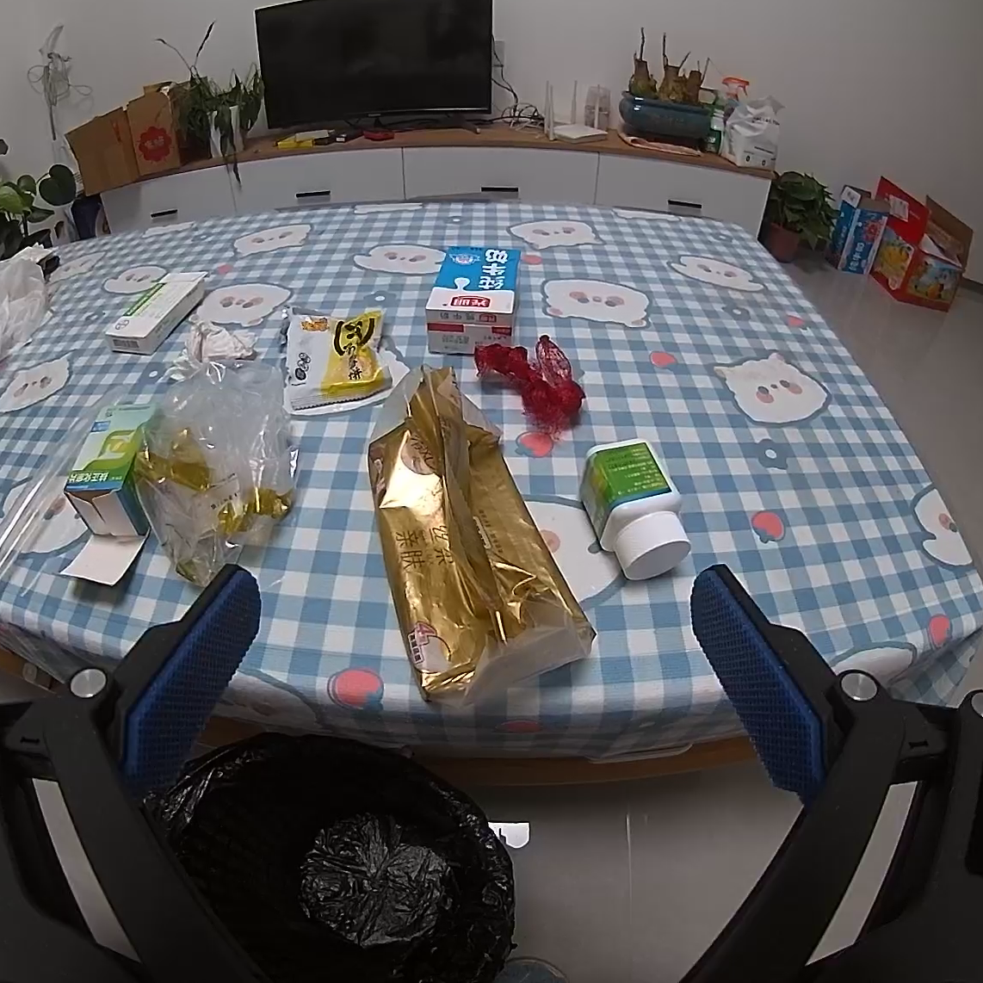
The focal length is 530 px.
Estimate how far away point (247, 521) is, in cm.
26.0
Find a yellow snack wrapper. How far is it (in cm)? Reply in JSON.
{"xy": [489, 611], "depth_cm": 21.2}
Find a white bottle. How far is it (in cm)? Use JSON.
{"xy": [632, 503], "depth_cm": 25.4}
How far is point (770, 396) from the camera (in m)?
0.380
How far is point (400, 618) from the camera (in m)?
0.244
